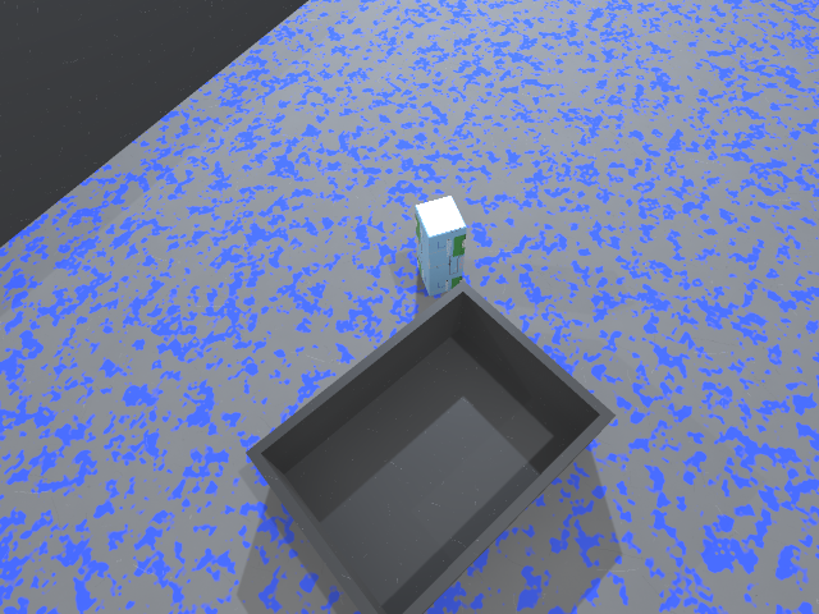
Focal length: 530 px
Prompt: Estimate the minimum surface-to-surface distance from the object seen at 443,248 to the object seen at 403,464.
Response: Approximately 3.0 cm

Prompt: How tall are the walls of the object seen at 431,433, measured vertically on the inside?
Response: Approximately 5.7 cm

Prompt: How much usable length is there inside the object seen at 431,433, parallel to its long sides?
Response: Approximately 16.7 cm

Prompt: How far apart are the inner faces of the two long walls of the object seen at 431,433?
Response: Approximately 11.8 cm

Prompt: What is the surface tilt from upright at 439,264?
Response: Approximately 0°

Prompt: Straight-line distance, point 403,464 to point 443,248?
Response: Approximately 15.5 cm

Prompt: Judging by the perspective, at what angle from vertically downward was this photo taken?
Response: Approximately 30°

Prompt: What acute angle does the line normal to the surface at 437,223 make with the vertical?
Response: Approximately 0°

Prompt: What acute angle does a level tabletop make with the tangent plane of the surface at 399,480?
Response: Approximately 0°

